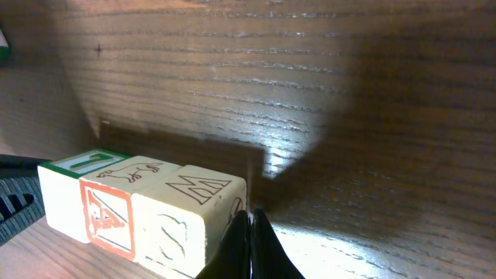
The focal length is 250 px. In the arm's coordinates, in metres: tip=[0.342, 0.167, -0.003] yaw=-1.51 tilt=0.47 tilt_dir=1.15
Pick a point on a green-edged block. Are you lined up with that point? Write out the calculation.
Green-edged block: at (81, 163)
Spot straight below the gripper: (254, 219)
Gap right in the image ≈ -0.076 m
Gap up in the image ≈ 0.019 m
Image right, in the arm's axes = (cos(yaw), sin(yaw)) = (cos(-1.51), sin(-1.51)) = (0.061, -0.998)
Image up, in the arm's axes = (-sin(yaw), cos(yaw)) = (0.998, 0.061)
Move = gap right × image right + gap up × image up = -0.076 × (0.061, -0.998) + 0.019 × (0.998, 0.061) = (0.014, 0.077) m
Target = tip + move = (0.342, 0.167) + (0.014, 0.077) = (0.356, 0.244) m
Length of the move = √(0.014² + 0.077²) = 0.078 m
Lined up (within 0.02 m)? 0.078 ≥ 0.02, so no
